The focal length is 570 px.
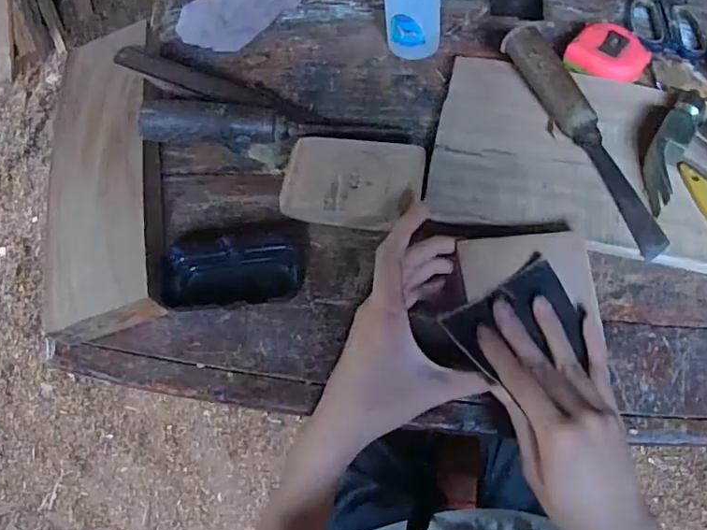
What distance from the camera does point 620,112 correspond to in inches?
17.18

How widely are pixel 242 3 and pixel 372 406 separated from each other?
406 mm

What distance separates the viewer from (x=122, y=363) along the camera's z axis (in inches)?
16.59

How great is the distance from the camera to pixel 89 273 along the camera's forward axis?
413 mm

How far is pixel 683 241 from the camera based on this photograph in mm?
392

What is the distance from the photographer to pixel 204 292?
430 mm

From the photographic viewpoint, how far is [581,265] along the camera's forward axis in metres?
0.373

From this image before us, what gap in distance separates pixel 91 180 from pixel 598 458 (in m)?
0.432

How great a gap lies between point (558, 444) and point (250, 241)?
0.894 feet

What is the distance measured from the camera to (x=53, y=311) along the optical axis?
1.330ft

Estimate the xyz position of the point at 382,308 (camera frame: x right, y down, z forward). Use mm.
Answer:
(18, 27, 353)

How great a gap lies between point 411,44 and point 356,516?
0.497 m

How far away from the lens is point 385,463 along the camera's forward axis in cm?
65.3

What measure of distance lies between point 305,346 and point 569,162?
0.248m

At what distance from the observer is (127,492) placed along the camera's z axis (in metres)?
1.240

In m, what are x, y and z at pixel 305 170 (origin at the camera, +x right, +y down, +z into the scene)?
(-0.036, -0.071, 0.424)

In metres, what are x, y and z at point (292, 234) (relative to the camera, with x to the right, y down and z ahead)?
(-0.048, -0.024, 0.448)
